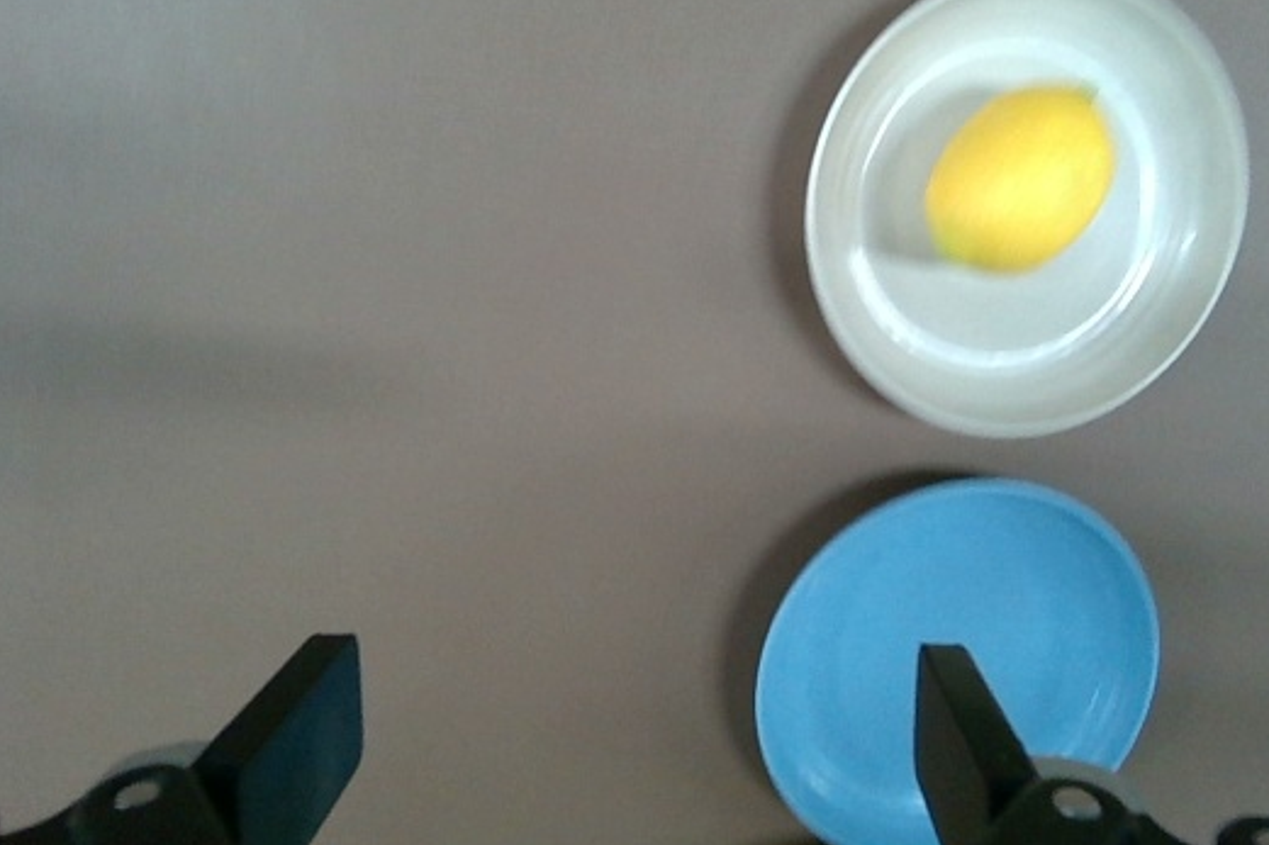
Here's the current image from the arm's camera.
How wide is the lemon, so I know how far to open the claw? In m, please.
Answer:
0.081 m
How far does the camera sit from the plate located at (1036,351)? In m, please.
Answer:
0.426 m
